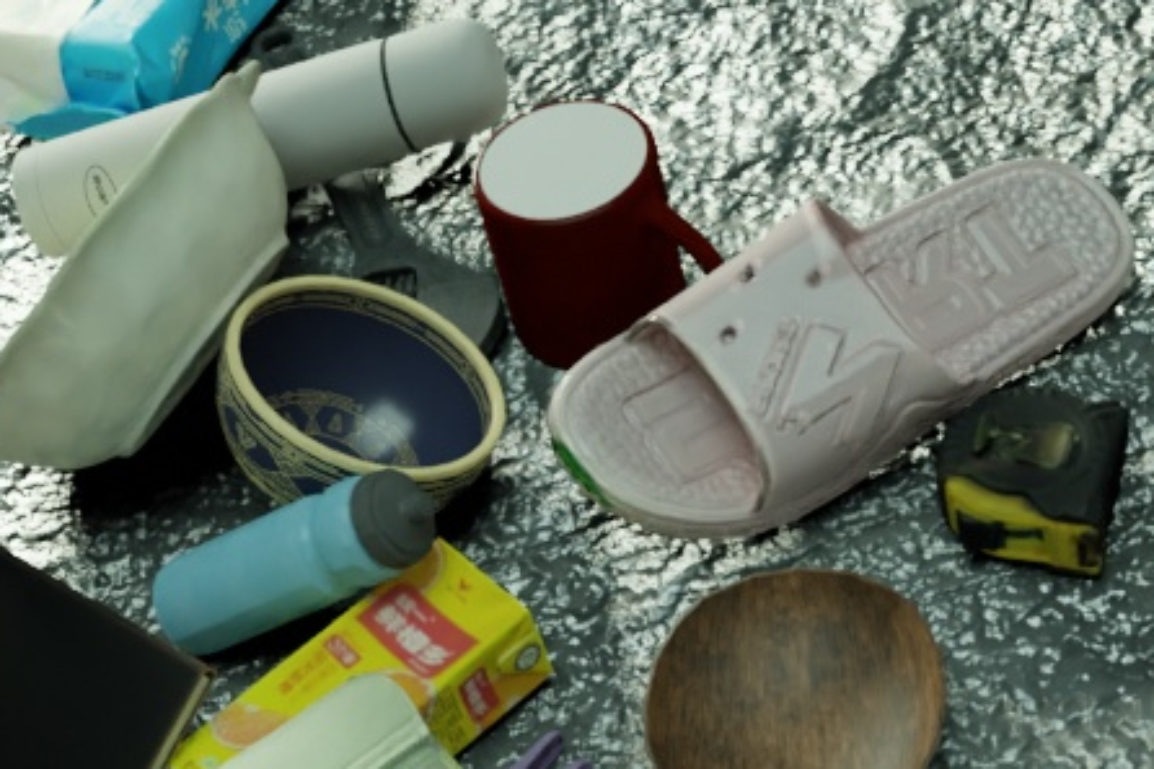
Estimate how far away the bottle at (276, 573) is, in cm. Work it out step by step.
Opposite edges: (156, 620), (435, 503)
Actual size across the line of sight ≈ 11.2 cm
Size in the image = sqrt((435 - 156)^2 + (620 - 503)^2) = 303 px
Focal length ≈ 2370 px
Depth = focal length * actual size / size in the image = 2370 * 11.2 / 303 = 87.6 cm
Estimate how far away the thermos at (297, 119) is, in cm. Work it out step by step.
Opposite edges: (19, 212), (503, 65)
Actual size across the line of sight ≈ 22.4 cm
Size in the image = sqrt((503 - 19)^2 + (212 - 65)^2) = 506 px
Depth = focal length * actual size / size in the image = 2370 * 22.4 / 506 = 104.9 cm
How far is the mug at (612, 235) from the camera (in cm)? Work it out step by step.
Opposite edges: (521, 114), (638, 321)
Actual size across the line of sight ≈ 9.5 cm
Size in the image = sqrt((638 - 521)^2 + (321 - 114)^2) = 238 px
Depth = focal length * actual size / size in the image = 2370 * 9.5 / 238 = 94.6 cm
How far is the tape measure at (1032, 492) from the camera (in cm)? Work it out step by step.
Opposite edges: (936, 453), (1119, 490)
Actual size across the line of sight ≈ 6.7 cm
Size in the image = sqrt((1119 - 936)^2 + (490 - 453)^2) = 187 px
Depth = focal length * actual size / size in the image = 2370 * 6.7 / 187 = 84.9 cm
